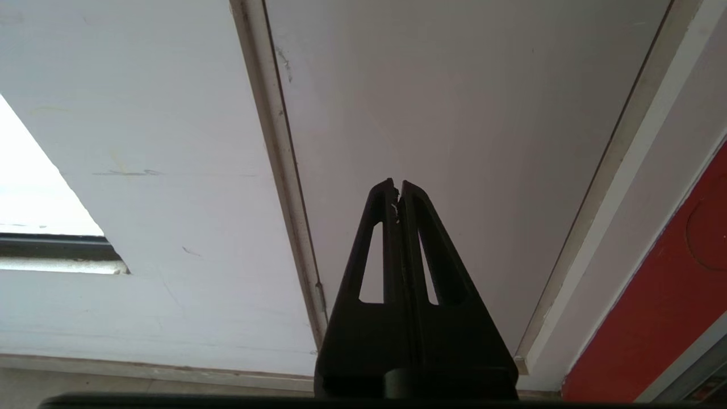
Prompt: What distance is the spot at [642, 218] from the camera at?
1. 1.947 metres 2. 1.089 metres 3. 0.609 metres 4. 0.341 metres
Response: 3. 0.609 metres

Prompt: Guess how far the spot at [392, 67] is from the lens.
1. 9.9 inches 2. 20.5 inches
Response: 2. 20.5 inches

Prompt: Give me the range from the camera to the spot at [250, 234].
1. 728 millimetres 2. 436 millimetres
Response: 1. 728 millimetres

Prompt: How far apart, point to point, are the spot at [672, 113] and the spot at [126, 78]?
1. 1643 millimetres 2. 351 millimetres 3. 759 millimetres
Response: 3. 759 millimetres

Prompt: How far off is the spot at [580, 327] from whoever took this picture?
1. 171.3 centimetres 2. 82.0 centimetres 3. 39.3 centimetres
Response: 2. 82.0 centimetres

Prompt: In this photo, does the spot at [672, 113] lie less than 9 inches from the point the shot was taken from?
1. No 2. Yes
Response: 1. No

